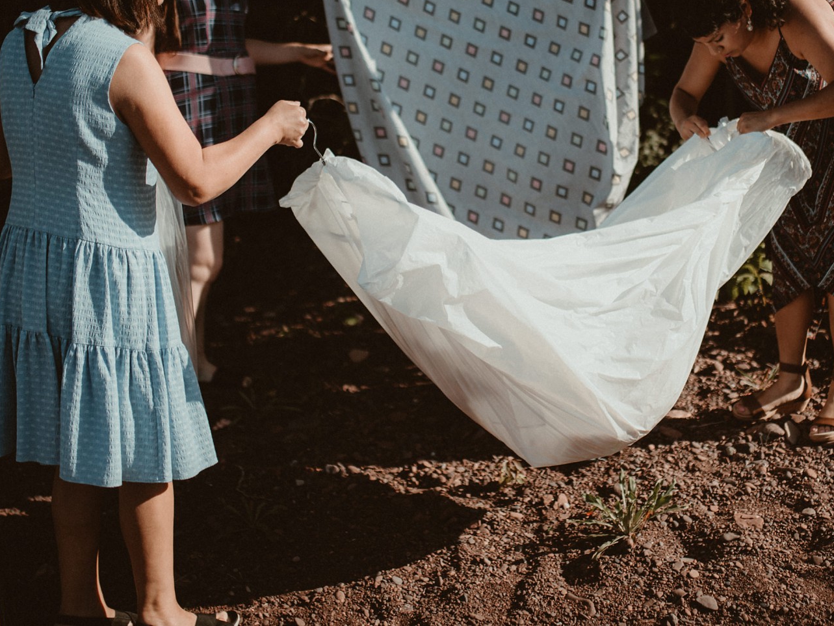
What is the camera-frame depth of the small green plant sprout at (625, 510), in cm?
260.2
